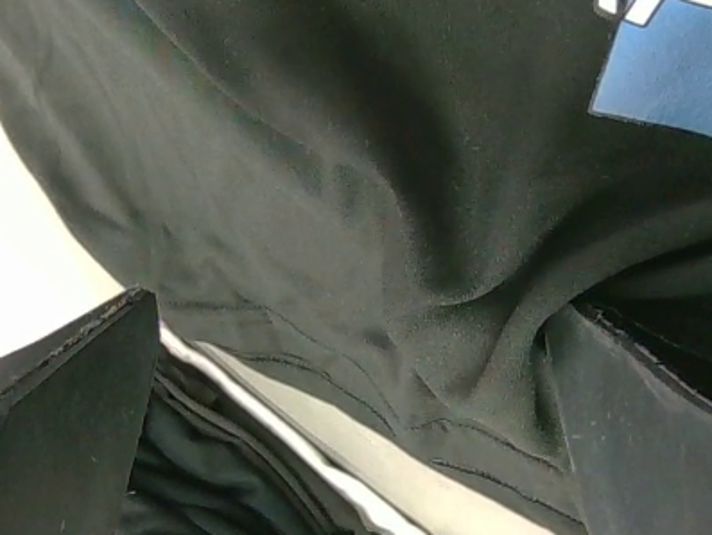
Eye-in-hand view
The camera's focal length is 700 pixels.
[request] What is the distance between the camera and the spot at column 386, row 474 in cm? Answer in JSON.
[reply] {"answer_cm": 31.7}
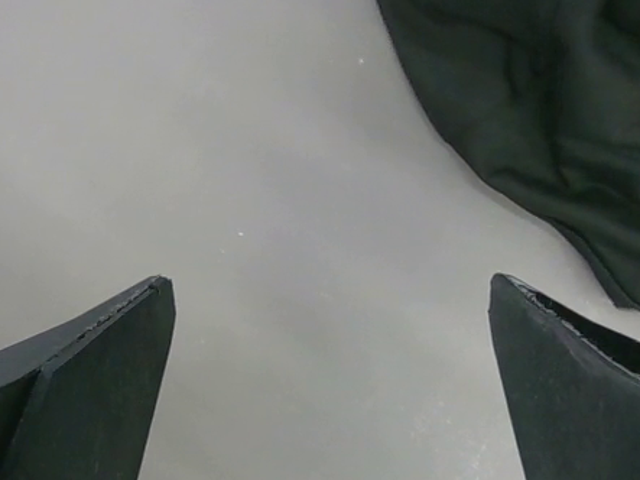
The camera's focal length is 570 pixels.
[request] What is the distance between the camera and the spot at column 458, row 214 in cm? Answer in JSON.
[reply] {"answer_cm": 27.7}
